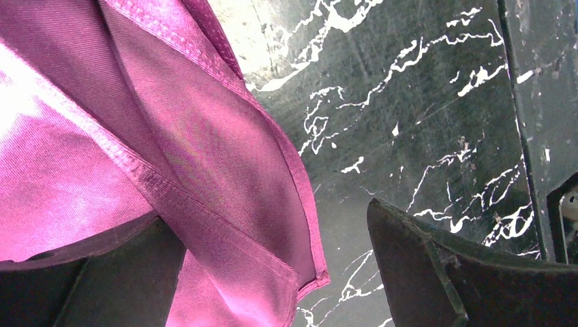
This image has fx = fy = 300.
Relative to the camera, the point at x=73, y=104 sits at a depth of 10.5 centimeters.
Given the point at x=439, y=132 and the point at x=151, y=186, the farther one from the lens is the point at x=439, y=132.
Between the point at x=266, y=56 and the point at x=431, y=41, the more distant from the lens is the point at x=431, y=41.
In terms of distance to the camera, between the point at x=420, y=193 and the point at x=110, y=300 the larger belongs to the point at x=420, y=193.
